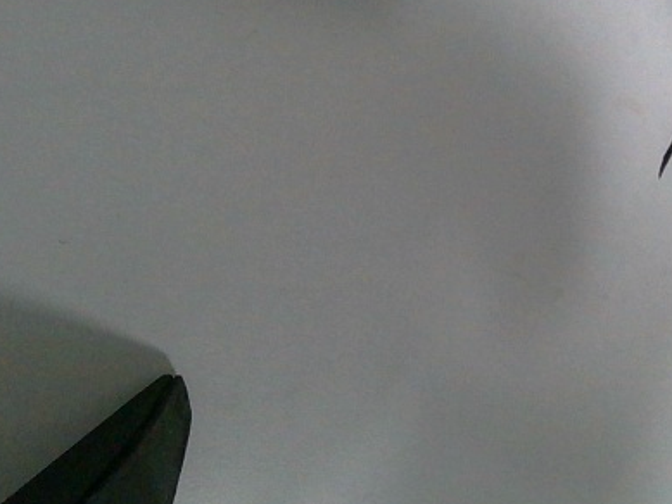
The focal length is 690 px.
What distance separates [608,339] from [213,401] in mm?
108

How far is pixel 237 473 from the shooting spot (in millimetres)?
111

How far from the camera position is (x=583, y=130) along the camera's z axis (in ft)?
0.481

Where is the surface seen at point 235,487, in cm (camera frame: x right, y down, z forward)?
(-1.6, 3.7, 11.1)

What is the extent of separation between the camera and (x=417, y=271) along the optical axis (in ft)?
0.410

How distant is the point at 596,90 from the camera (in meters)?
0.147

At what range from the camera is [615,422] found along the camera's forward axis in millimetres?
179

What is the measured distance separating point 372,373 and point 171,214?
4.8 centimetres

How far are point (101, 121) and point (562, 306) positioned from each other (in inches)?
4.27

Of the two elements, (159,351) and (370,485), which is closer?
(159,351)

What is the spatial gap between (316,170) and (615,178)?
8.5 centimetres

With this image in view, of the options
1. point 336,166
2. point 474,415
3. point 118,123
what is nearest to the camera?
point 118,123

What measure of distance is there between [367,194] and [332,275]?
0.58 inches

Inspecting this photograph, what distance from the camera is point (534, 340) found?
0.150 metres

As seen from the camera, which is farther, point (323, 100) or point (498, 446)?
point (498, 446)

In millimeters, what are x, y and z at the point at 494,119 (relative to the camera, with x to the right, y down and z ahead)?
(30, -25, 129)

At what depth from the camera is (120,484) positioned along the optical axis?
0.081 m

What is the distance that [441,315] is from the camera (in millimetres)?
131

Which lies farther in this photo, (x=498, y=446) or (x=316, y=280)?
(x=498, y=446)

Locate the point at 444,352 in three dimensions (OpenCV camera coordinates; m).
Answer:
(0.021, 0.020, 0.133)

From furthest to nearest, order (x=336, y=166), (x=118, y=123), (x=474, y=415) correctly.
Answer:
(x=474, y=415) > (x=336, y=166) > (x=118, y=123)

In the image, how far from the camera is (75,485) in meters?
0.077

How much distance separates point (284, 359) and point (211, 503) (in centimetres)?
2.4
